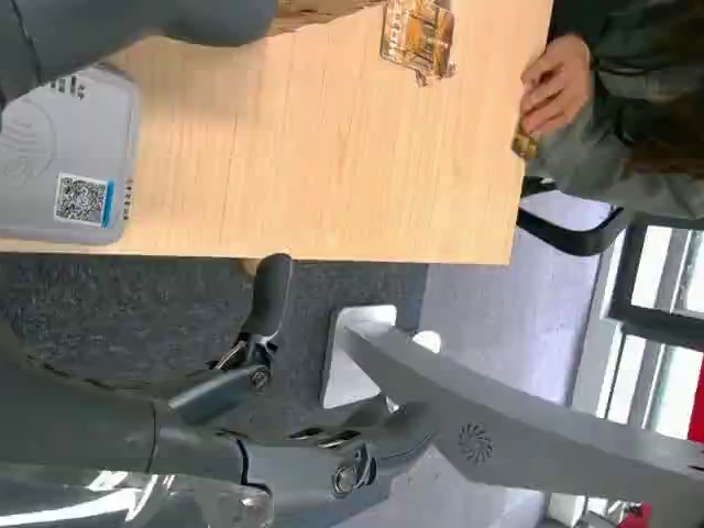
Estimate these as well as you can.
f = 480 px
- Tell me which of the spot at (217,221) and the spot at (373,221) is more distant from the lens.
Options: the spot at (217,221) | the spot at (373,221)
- the spot at (373,221)
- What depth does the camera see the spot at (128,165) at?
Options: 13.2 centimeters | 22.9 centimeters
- 22.9 centimeters
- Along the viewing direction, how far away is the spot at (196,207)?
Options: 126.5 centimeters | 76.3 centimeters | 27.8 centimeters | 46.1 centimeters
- 27.8 centimeters
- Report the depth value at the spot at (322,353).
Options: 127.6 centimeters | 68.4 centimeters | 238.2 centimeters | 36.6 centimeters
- 127.6 centimeters
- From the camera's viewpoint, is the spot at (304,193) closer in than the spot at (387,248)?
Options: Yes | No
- Yes
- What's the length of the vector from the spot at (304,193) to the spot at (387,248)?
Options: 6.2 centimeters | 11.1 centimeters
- 11.1 centimeters
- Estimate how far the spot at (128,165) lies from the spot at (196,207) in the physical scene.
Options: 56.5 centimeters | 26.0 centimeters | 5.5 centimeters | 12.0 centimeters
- 5.5 centimeters
